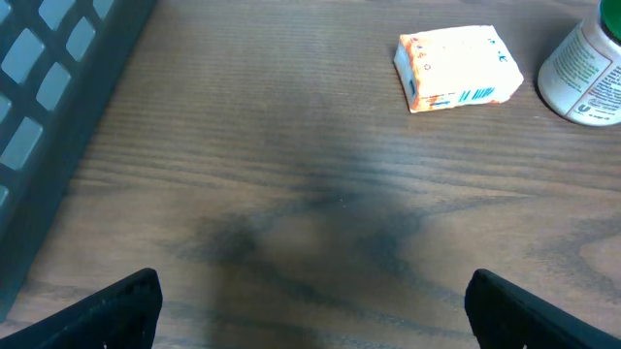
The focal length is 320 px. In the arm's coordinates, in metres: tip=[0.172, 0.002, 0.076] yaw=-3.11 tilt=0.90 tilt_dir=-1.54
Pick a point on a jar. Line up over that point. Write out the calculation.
Jar: at (578, 80)
Where the gripper would land: (309, 303)
Error right in the image: about 0.175 m
Error up in the image: about 0.135 m
Image right, in the arm's axes = (cos(yaw), sin(yaw)) = (cos(-3.11), sin(-3.11)) = (-1.000, -0.032)
Image up, in the arm's axes = (-sin(yaw), cos(yaw)) = (0.032, -1.000)
Move = error right * image right + error up * image up = 0.175 * (-1.000, -0.032) + 0.135 * (0.032, -1.000) = (-0.171, -0.141) m
Goal = tip + move = (0.172, 0.002) + (-0.171, -0.141) = (0.001, -0.139) m
Length of the move = sqrt((-0.171)^2 + (-0.141)^2) = 0.222 m
Lined up already (within 0.02 m)? 0.222 >= 0.02, so no
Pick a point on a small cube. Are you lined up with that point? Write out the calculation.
Small cube: at (458, 69)
Where the gripper would land: (309, 303)
Error right in the image: about 0.098 m
Error up in the image: about 0.143 m
Image right, in the arm's axes = (cos(yaw), sin(yaw)) = (cos(-3.11), sin(-3.11)) = (-1.000, -0.032)
Image up, in the arm's axes = (-sin(yaw), cos(yaw)) = (0.032, -1.000)
Move = error right * image right + error up * image up = 0.098 * (-1.000, -0.032) + 0.143 * (0.032, -1.000) = (-0.093, -0.146) m
Goal = tip + move = (0.172, 0.002) + (-0.093, -0.146) = (0.079, -0.144) m
Length of the move = sqrt((-0.093)^2 + (-0.146)^2) = 0.173 m
Lined up (within 0.02 m)? 0.173 >= 0.02, so no
